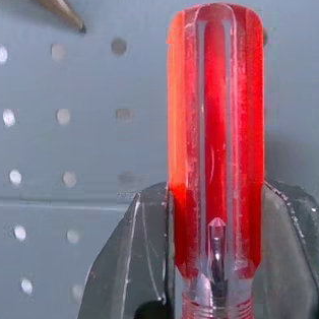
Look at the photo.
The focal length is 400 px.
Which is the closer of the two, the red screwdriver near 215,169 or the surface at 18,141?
The red screwdriver near 215,169 is closer.
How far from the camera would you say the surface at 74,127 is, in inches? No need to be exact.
Estimated at 6 inches.
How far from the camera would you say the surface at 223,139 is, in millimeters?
The depth is 93 millimeters.
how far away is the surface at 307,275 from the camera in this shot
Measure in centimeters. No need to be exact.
Approximately 6 centimeters.
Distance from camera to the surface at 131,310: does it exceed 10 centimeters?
no
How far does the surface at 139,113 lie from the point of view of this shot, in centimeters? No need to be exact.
It's roughly 14 centimeters from the lens.
